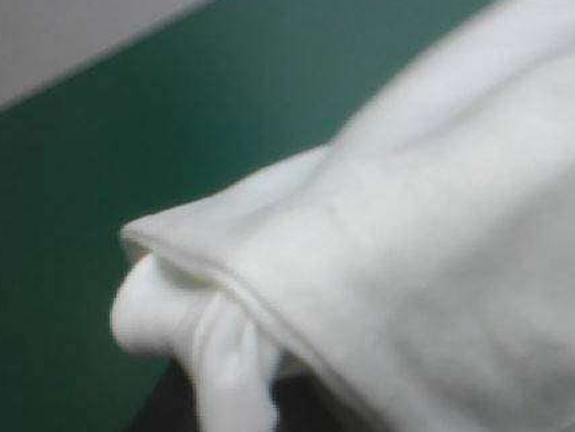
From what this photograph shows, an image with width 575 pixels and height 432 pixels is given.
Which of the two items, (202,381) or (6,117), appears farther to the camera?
(6,117)

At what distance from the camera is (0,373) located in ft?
1.703

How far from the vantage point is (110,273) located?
53.2cm

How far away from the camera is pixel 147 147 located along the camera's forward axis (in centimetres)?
57.8

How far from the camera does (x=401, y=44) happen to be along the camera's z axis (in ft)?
1.803

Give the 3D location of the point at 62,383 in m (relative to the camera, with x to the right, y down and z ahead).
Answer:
(-0.174, 0.130, 0.501)

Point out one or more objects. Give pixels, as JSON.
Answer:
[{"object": "T-shirt", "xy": [449, 302]}]

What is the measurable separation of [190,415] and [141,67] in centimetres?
57.4

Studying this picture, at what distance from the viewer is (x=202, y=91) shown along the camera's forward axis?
58.8cm

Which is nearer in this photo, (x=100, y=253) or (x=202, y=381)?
(x=202, y=381)

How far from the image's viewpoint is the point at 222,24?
617 mm

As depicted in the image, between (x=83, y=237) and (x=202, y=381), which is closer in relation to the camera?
(x=202, y=381)

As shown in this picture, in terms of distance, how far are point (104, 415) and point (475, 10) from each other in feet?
1.397

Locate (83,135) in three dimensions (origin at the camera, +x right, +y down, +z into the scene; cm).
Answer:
(-19.1, -7.5, 60.6)

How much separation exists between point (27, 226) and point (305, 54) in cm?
29.0

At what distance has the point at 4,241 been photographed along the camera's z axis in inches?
22.77

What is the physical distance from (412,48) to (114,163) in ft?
0.892

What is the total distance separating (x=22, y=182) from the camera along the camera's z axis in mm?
602
